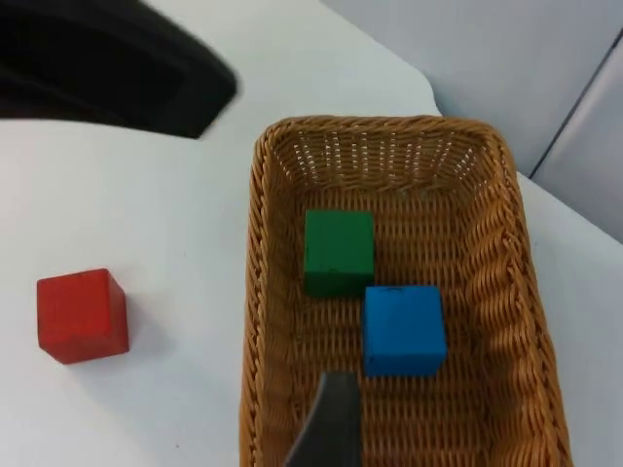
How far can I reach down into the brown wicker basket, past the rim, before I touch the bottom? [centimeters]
~5.6 cm
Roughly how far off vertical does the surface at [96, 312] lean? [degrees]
~87°
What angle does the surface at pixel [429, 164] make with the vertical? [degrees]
~20°
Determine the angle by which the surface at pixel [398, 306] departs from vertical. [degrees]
~88°
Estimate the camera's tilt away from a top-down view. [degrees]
~28°
